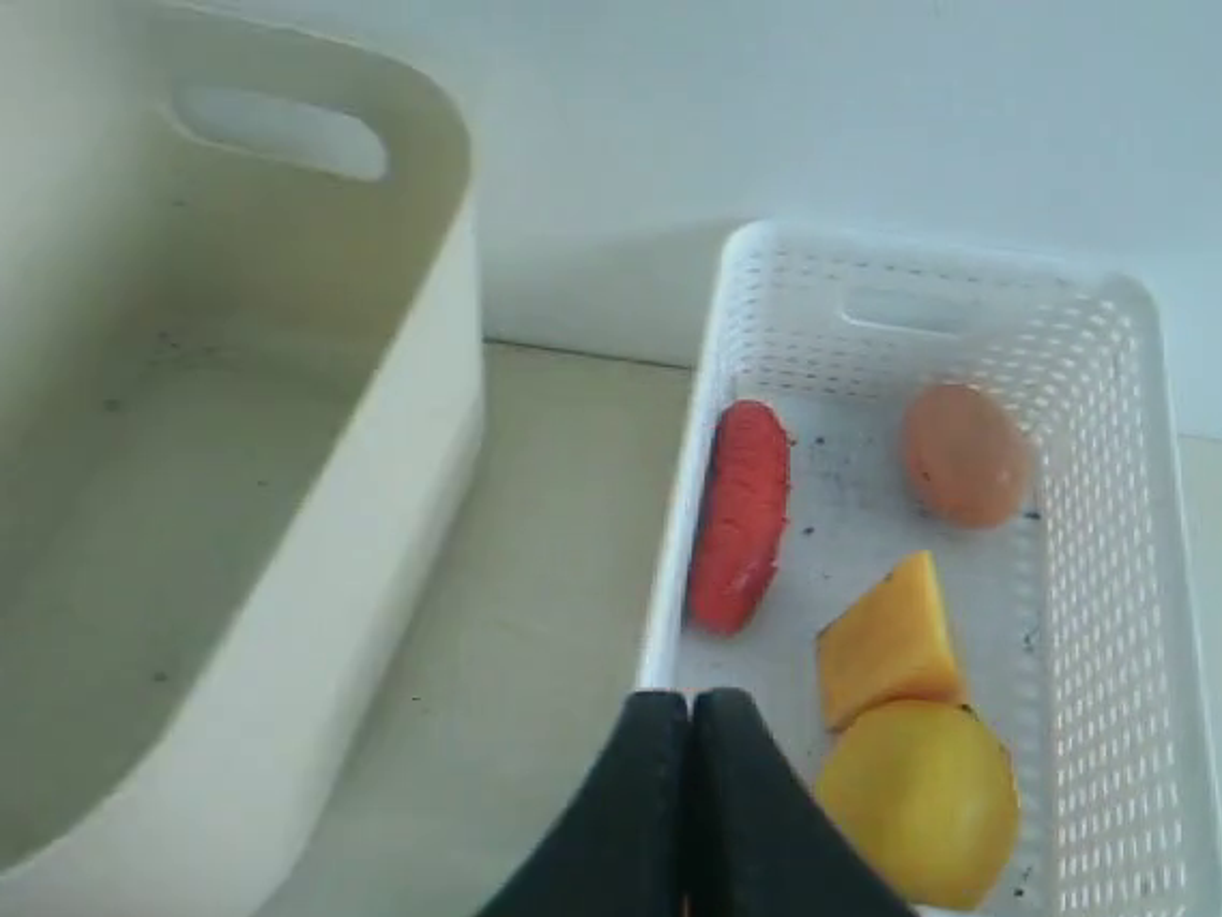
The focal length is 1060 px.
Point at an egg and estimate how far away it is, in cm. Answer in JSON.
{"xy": [967, 456], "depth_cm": 37.7}
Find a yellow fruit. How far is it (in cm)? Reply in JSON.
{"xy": [918, 782], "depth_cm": 29.1}
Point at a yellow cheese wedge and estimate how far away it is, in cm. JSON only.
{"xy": [885, 653], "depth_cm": 32.1}
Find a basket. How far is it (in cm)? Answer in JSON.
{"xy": [1070, 613], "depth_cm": 36.0}
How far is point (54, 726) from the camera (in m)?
0.34
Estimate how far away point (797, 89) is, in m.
0.31
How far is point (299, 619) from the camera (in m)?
0.25
